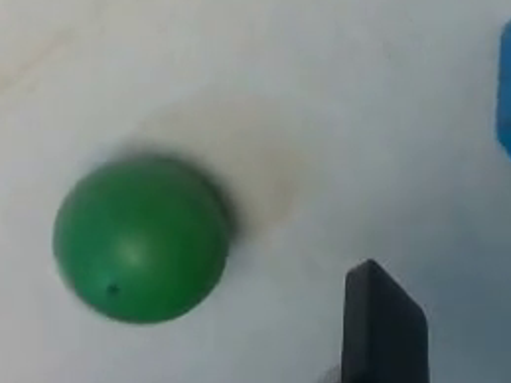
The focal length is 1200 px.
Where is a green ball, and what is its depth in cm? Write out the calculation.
Position in the image: (143, 231)
Endpoints: (82, 299), (205, 176)
Apparent size = √((205 − 82)² + (299 − 176)²) = 174 px
Real size ≈ 4.4 cm
Distance = focal length × real size ÷ apparent size = 1200 × 4.4 ÷ 174 = 30.3 cm
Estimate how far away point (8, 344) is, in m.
0.371
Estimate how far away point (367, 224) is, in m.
0.325
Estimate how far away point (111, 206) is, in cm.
29.0
